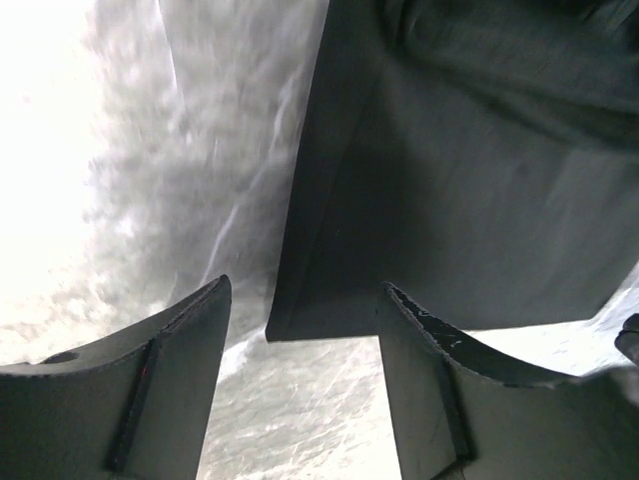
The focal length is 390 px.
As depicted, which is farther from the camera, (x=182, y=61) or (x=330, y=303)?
(x=330, y=303)

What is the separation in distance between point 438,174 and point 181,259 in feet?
0.37

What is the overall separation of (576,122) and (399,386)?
0.488 feet

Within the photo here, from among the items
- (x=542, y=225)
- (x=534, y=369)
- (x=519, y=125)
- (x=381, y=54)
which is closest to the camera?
(x=534, y=369)

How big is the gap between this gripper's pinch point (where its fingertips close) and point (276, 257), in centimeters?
2.2

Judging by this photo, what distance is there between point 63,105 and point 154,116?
0.081ft

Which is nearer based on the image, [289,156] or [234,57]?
[234,57]

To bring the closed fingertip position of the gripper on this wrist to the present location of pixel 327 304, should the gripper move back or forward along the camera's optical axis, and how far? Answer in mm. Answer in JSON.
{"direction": "forward", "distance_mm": 35}

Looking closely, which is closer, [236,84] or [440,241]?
[236,84]

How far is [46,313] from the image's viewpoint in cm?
14.0

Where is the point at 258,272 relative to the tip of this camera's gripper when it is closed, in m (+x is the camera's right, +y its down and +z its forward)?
(-0.019, -0.005, 0.015)

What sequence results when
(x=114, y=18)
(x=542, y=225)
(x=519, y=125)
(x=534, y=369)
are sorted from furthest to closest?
(x=542, y=225) > (x=519, y=125) > (x=114, y=18) > (x=534, y=369)

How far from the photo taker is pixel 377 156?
0.16 metres

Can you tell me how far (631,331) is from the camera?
0.738 feet

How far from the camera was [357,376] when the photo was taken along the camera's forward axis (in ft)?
0.72

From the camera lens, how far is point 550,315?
0.862 feet

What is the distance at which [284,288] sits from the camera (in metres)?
0.17

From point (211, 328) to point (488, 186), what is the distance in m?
0.14

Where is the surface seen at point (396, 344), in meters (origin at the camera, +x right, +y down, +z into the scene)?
(0.023, 0.030, 0.114)

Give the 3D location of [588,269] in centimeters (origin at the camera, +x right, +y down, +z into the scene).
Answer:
(17.6, 1.8, 25.2)

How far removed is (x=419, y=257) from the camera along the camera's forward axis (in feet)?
0.63

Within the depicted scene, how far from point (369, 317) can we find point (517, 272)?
96 mm

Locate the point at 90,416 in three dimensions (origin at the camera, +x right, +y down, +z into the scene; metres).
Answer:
(-0.036, 0.027, 0.060)

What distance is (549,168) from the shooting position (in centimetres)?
19.4

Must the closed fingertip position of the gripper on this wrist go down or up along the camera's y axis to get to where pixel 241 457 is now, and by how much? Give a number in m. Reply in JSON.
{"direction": "down", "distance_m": 0.103}

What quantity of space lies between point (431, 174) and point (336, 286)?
6.6 cm

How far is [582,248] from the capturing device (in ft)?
0.78
